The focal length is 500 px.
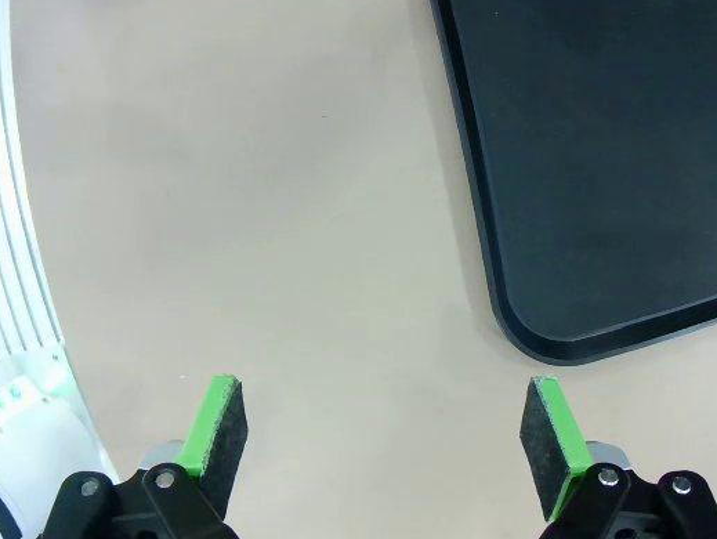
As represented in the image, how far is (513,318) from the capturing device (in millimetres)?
316

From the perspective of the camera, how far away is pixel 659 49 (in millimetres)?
278

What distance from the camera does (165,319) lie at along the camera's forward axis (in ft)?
1.096

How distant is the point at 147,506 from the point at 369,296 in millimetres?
245

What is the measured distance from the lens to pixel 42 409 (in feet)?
1.533

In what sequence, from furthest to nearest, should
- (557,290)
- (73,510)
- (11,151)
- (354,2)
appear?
(11,151) > (557,290) > (354,2) > (73,510)

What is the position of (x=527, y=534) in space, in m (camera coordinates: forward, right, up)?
(0.359, 0.137, -0.221)

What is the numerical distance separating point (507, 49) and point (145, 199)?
258mm

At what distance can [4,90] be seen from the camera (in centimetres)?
44.5

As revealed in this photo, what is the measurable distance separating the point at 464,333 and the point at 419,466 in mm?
108

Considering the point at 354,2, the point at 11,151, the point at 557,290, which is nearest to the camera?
the point at 354,2

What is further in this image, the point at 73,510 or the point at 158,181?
the point at 158,181

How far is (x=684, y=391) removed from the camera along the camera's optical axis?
32.9 cm

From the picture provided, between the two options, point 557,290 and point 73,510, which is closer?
point 73,510

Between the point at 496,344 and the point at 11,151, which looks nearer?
the point at 496,344

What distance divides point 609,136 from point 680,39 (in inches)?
3.89

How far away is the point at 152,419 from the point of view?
351 millimetres

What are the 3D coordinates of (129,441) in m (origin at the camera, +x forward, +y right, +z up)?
(0.357, -0.185, -0.137)

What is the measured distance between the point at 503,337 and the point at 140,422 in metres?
0.279

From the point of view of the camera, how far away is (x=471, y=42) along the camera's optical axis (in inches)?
11.26

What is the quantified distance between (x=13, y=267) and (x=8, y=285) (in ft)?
0.078

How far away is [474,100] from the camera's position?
0.294 m

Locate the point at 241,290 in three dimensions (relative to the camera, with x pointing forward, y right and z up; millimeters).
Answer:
(327, -78, -14)
